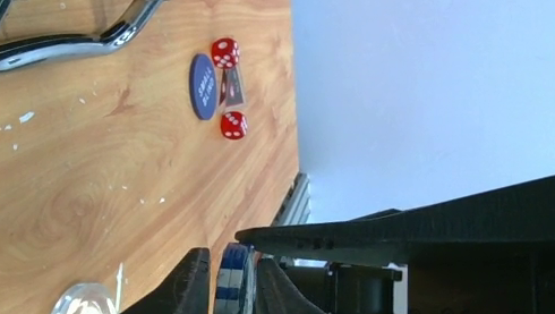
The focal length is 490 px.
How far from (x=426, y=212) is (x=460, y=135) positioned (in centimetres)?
70.4

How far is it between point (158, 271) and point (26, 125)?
137 millimetres

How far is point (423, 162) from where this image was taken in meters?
0.826

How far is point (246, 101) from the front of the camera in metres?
0.472

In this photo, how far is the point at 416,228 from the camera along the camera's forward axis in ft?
0.466

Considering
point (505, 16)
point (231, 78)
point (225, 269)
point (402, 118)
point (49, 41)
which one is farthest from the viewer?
point (402, 118)

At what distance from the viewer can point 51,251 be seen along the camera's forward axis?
0.630ft

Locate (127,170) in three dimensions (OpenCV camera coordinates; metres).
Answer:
(-0.080, 0.007, 0.255)

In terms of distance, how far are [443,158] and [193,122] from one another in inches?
22.53

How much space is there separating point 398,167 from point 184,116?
1.874 feet

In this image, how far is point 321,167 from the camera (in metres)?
0.863

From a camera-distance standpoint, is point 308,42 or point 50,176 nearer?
point 50,176

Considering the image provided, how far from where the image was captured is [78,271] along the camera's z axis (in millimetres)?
209

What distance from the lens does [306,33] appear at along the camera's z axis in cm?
79.7

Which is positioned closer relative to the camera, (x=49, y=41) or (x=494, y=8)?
(x=49, y=41)

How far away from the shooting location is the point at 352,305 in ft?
1.765

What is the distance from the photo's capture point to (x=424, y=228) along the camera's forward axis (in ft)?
0.464

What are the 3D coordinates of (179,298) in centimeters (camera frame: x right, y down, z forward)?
(-2.0, 2.9, 9.7)

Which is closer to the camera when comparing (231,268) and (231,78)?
(231,268)

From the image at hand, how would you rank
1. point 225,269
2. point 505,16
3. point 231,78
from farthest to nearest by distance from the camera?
1. point 505,16
2. point 231,78
3. point 225,269

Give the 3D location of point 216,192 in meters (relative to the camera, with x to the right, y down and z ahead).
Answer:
(-0.050, 0.029, 0.398)

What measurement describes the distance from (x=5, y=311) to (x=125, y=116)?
0.393 ft

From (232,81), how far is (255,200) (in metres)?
0.148
